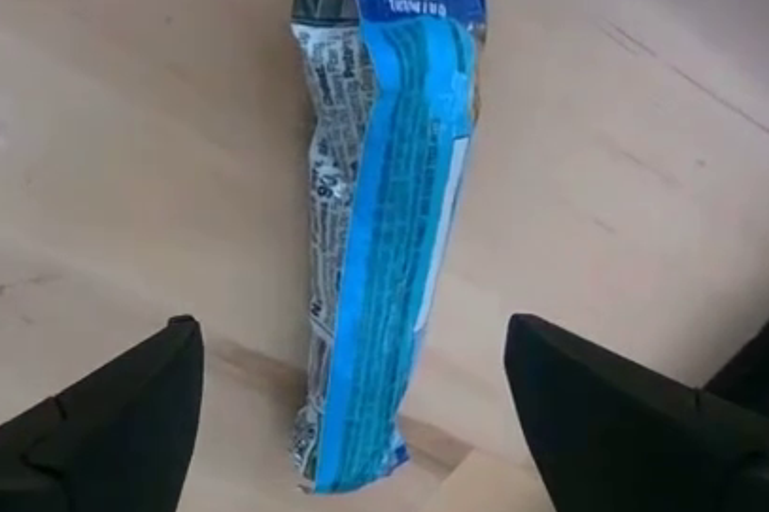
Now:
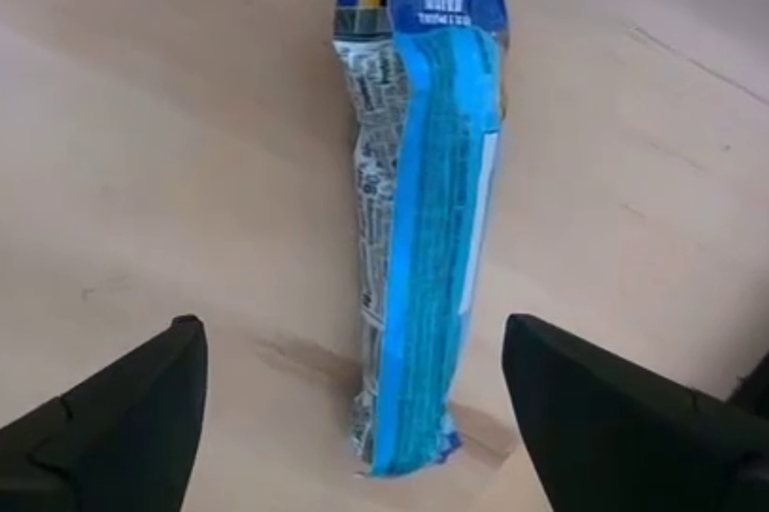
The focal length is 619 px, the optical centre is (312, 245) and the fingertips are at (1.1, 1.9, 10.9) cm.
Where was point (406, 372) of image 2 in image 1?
[355, 392]
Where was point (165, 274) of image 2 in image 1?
[92, 275]
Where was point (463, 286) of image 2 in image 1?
[421, 303]
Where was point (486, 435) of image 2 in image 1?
[434, 447]
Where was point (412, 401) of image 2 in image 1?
[359, 422]
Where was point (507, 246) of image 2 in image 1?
[466, 260]
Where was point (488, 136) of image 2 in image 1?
[458, 142]
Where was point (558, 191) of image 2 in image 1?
[526, 201]
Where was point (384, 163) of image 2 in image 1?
[342, 164]
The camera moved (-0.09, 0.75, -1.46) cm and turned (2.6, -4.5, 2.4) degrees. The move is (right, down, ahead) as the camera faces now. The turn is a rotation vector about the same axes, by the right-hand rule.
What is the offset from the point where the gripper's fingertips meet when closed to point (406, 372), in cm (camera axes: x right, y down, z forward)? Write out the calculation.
Same point in image 1: (355, 392)
Lens distortion: small
Corrected for the turn = (355, 392) rotated by (-2.6, 4.5, -2.4) degrees = (412, 420)
Parallax in y = 420 - 372 = 48 px
Pixels from centre = 420 - 245 = 175 px
Depth = (focal length * move down - pixels from centre * move ahead) / parallax = (619 * 0.75 - 175 * (-1.46)) / 48 = (464.25 - (-255.5)) / 48 = 719.75 / 48 = 15.0 cm
Right of the camera = (x - centre x) * depth / focal length = (406 - 312) * 15.0 / 619 = 2.3 cm
Down from the camera = (y - centre y) * depth / focal length = (372 - 245) * 15.0 / 619 = 3.1 cm
Offset = (right, down, depth) - fingertips = (2.3, 3.1, 15.0) - (1.1, 1.9, 10.9) = (1.2, 1.2, 4.1) cm
Would the fingertips close on that exact spot? no
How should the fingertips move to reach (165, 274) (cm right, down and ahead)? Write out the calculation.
Same point in image 1: (92, 275)
Lens distortion: small
Corrected for the turn = (92, 275) rotated by (-2.6, 4.5, -2.4) degrees = (147, 310)
Parallax in y = 310 - 274 = 36 px
Pixels from centre = 310 - 245 = 65 px
Depth = (focal length * move down - pixels from centre * move ahead) / parallax = (619 * 0.75 - 65 * (-1.46)) / 36 = (464.25 - (-94.9)) / 36 = 559.15 / 36 = 15.5 cm
Right of the camera = (x - centre x) * depth / focal length = (165 - 312) * 15.5 / 619 = -3.7 cm
Down from the camera = (y - centre y) * depth / focal length = (274 - 245) * 15.5 / 619 = 0.7 cm
Offset = (right, down, depth) - fingertips = (-3.7, 0.7, 15.5) - (1.1, 1.9, 10.9) = (-4.8, -1.2, 4.6) cm
Would the fingertips close on that exact spot? no
